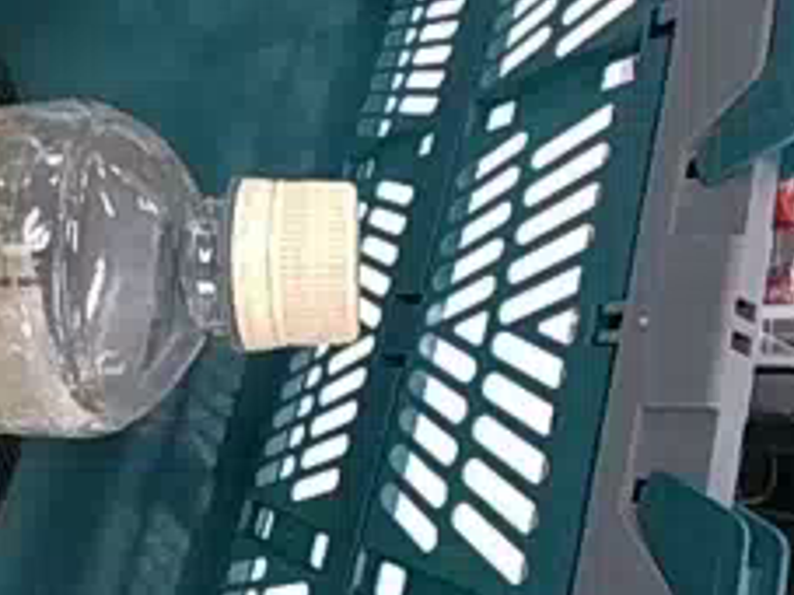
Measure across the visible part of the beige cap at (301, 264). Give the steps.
Physical span ≈ 2.4 cm
Opposite edges: (229, 264), (358, 264)
Apparent span = 358 - 229 = 129 px
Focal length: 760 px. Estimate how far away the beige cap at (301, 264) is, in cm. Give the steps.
Depth = focal length · physical span / apparent span = 760 · 2.4 / 129 = 14.1 cm
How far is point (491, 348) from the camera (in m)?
0.241
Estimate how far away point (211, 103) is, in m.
0.375
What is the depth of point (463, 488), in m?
0.229
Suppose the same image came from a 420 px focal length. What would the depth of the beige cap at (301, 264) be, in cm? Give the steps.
Depth = focal length · physical span / apparent span = 420 · 2.4 / 129 = 7.8 cm
